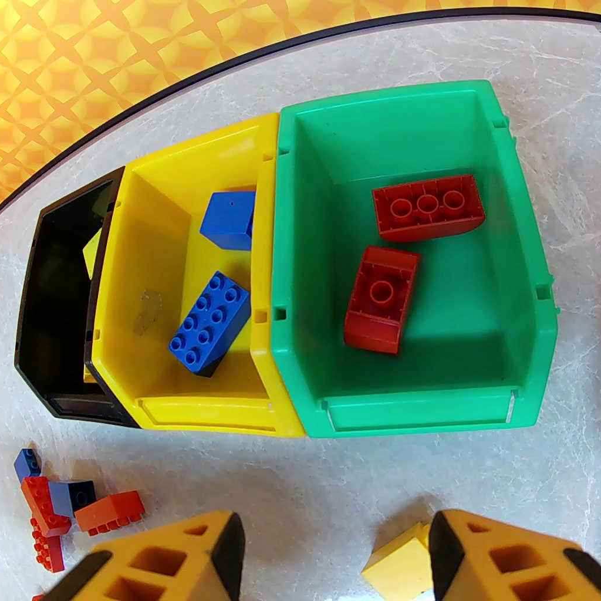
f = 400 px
Question: Is the long red lego at 378,305 off the gripper's direction of travel by a distance of at most 0.6 inches? True or false?
Answer: False

Question: In which horizontal direction in the image should the gripper be moved to line up with the blue lego at 227,222?
Answer: Left

Question: Left or right: which way does the long red lego at 378,305 travel to reach the blue brick at 217,318 in this shot?
Answer: Left

Question: Would the fingertips overshoot the blue lego at 227,222 if the gripper advanced 20 inches? True or false?
Answer: True

